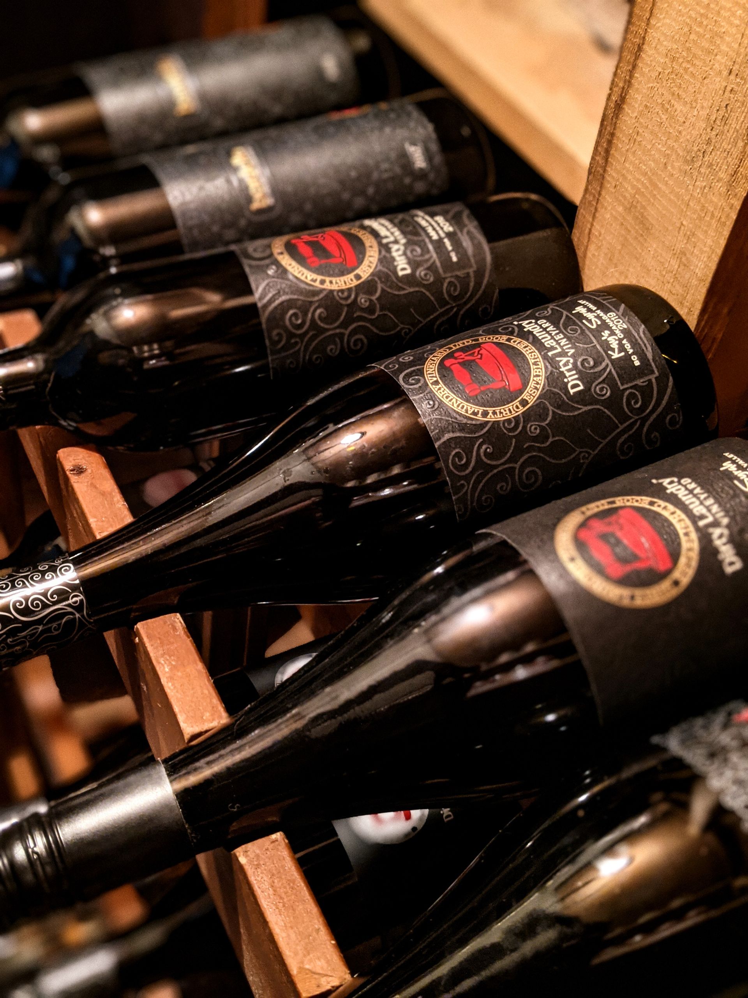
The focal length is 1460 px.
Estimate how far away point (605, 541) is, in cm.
44.1
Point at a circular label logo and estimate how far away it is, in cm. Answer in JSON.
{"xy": [629, 550], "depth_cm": 43.9}
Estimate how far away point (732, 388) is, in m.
0.539
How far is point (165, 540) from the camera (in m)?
0.520
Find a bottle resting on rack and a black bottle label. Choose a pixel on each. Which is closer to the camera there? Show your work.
Bottle resting on rack: at (258, 186), depth ≈ 62.1 cm
Black bottle label: at (540, 399), depth ≈ 48.4 cm
Depths: 48.4 < 62.1
Closer to the camera: black bottle label
